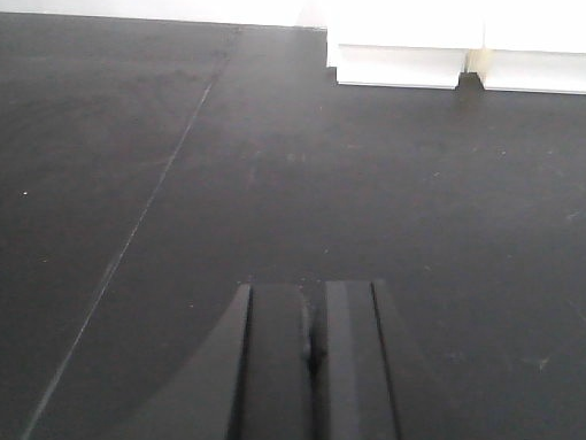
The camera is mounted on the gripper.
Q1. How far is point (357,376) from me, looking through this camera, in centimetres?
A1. 8.6 cm

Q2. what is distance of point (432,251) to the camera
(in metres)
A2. 0.372 m

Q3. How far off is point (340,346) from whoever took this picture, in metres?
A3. 0.092 m

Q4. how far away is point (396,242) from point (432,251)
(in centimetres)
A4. 2.4 cm

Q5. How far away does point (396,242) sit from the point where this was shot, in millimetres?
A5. 378 mm

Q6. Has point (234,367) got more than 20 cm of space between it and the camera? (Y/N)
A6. N

